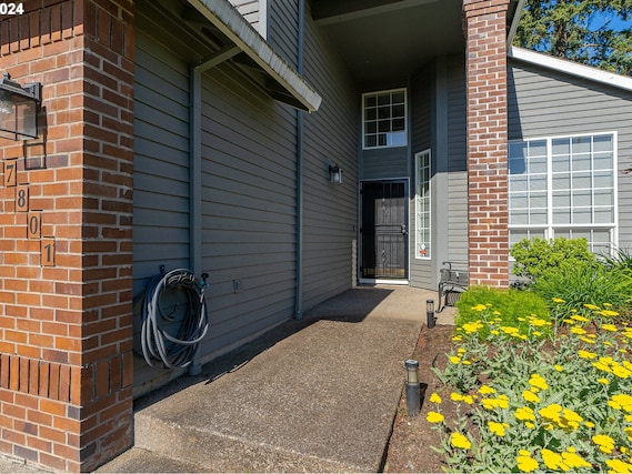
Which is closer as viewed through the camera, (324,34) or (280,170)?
(280,170)

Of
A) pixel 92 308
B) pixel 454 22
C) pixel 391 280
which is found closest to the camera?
pixel 92 308

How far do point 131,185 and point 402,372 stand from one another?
2.19m

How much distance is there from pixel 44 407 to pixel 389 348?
7.92ft

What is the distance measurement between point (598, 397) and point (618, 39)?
16.5 metres

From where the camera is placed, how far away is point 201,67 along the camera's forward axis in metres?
2.79

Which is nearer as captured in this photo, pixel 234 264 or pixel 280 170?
pixel 234 264

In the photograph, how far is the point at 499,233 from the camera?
3.46 metres

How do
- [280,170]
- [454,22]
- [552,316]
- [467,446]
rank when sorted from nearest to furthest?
1. [467,446]
2. [552,316]
3. [280,170]
4. [454,22]

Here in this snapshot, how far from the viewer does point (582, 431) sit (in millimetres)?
1617

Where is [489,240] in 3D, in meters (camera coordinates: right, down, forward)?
(1.75, 0.03, 3.51)

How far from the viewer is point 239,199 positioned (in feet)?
11.1

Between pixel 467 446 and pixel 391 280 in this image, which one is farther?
pixel 391 280

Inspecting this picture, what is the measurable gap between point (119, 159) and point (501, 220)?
10.8 feet

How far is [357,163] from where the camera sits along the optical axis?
737 cm

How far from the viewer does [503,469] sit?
147cm

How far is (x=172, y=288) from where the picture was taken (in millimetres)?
2398

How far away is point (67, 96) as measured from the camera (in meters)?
1.79

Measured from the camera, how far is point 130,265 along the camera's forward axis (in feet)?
6.61

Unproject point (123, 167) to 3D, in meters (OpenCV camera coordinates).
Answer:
(-1.05, -0.38, 1.98)

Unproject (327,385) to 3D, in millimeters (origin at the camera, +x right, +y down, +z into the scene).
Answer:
(79, 1024, 2440)

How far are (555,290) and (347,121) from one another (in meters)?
4.73

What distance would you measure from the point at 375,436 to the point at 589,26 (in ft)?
56.8
